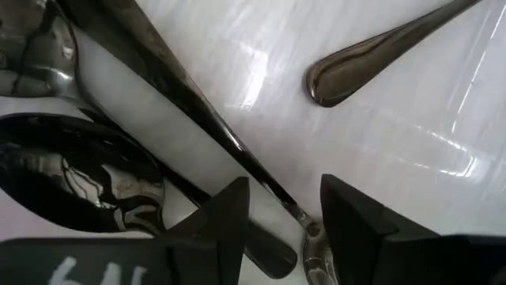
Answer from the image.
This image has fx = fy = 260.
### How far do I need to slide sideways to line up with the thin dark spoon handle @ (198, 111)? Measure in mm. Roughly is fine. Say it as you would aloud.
twenty-nine millimetres left

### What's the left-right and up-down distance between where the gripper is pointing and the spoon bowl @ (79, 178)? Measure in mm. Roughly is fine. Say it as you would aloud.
sixty-one millimetres left and twenty-one millimetres up

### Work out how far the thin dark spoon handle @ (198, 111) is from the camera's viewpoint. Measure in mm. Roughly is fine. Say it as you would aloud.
eighty-one millimetres

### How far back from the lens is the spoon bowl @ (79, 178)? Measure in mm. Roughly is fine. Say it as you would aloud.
seventy-two millimetres

